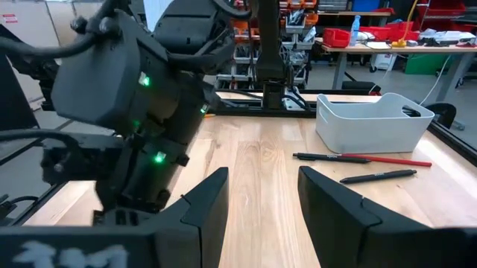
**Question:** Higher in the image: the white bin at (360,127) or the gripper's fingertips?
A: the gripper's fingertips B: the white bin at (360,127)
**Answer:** B

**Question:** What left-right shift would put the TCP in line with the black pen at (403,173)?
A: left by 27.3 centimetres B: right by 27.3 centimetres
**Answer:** B

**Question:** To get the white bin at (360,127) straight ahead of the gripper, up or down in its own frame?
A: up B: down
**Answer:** B

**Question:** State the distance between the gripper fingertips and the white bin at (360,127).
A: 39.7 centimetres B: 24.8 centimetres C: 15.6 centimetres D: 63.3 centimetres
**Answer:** A

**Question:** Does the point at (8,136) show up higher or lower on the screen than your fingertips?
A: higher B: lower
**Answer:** A

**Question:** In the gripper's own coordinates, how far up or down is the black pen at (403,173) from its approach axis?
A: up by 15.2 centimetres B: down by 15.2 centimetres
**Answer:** B

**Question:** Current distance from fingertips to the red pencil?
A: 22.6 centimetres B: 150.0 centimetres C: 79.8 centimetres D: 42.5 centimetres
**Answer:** D

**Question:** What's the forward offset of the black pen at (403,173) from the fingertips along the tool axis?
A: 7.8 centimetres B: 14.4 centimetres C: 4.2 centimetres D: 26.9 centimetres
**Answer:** D

